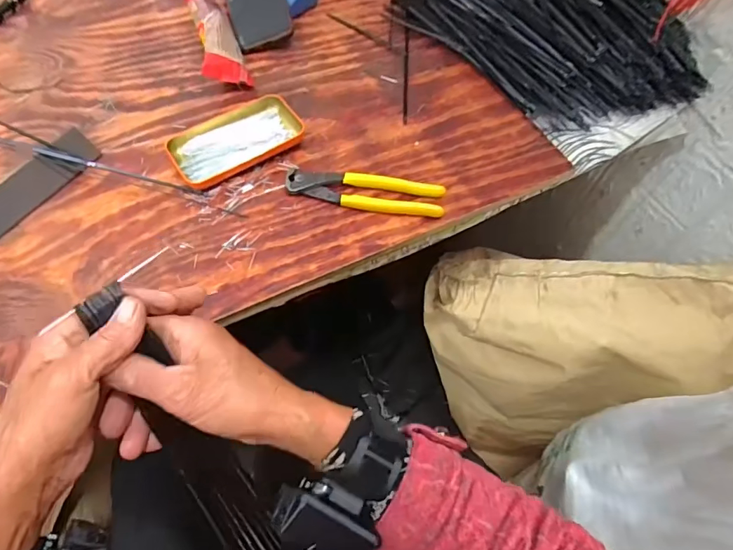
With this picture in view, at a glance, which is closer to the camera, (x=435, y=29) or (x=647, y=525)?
(x=647, y=525)

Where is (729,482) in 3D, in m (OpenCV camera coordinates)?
(0.357, 0.205, 0.490)

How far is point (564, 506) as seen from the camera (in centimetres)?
65.3

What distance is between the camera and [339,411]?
306 millimetres

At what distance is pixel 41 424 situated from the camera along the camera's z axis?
0.244 m

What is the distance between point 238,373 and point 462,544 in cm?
17.7

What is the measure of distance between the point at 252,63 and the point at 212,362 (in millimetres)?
465

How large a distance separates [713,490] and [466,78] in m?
0.539

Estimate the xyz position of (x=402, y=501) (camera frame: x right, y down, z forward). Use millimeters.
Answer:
(23, 145, 303)

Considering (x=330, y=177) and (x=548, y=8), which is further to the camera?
(x=548, y=8)

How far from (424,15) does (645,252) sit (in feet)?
1.683

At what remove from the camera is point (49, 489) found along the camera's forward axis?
10.33 inches

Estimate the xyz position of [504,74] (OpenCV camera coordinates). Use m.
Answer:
(0.176, -0.257, 0.617)

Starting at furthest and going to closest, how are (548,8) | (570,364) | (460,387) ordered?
(460,387)
(570,364)
(548,8)

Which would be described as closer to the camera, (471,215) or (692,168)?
(471,215)

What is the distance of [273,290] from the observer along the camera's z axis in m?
0.448

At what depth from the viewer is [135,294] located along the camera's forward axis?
0.992ft

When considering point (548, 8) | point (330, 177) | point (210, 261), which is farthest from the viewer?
point (548, 8)

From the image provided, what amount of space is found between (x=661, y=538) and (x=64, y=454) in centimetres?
60.4

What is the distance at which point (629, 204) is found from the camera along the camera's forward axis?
791 mm

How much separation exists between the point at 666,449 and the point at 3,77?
909 mm

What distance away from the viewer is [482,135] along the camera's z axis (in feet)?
1.897

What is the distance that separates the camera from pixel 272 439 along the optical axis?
0.292 metres
